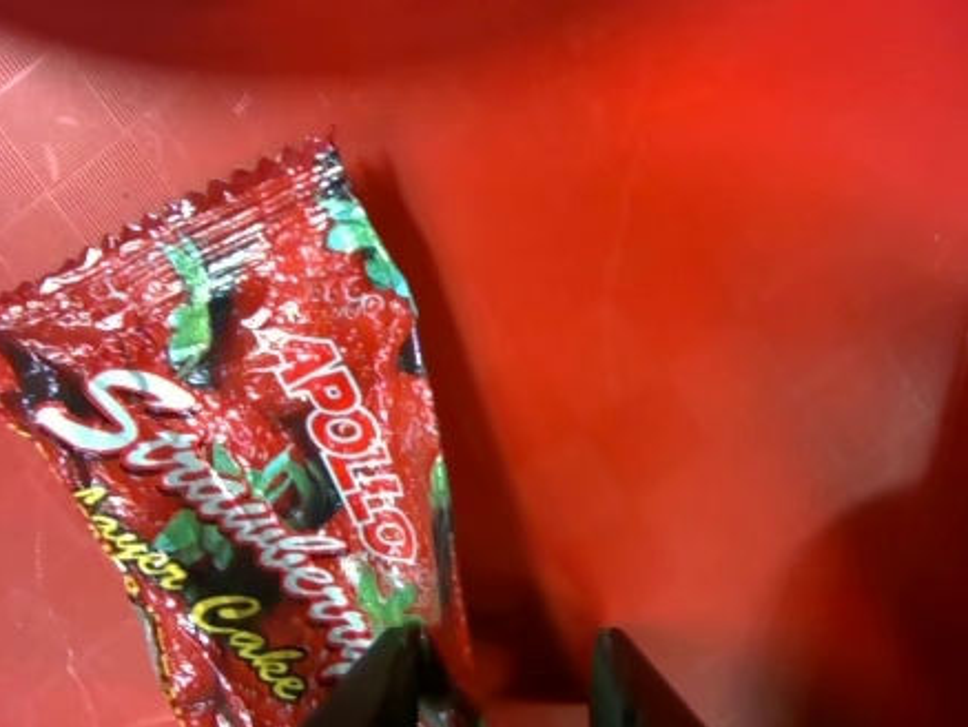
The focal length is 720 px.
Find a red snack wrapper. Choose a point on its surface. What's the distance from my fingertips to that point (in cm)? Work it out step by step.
Where the fingertips would meet: at (501, 660), depth ≈ 9.5 cm
Red snack wrapper: at (202, 369), depth ≈ 8.4 cm
Forward = object depth - fingertip depth = 8.4 - 9.5 = -1.1 cm
Right of the fingertips ≈ -3.5 cm
Down from the fingertips ≈ -3.8 cm
Straight-line distance = √(forward² + right² + down²) = √((-1.1)² + (-3.5)² + (-3.8)²) = 5.3 cm
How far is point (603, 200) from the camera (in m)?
0.090
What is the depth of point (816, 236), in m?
0.092
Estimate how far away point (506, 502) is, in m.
0.095
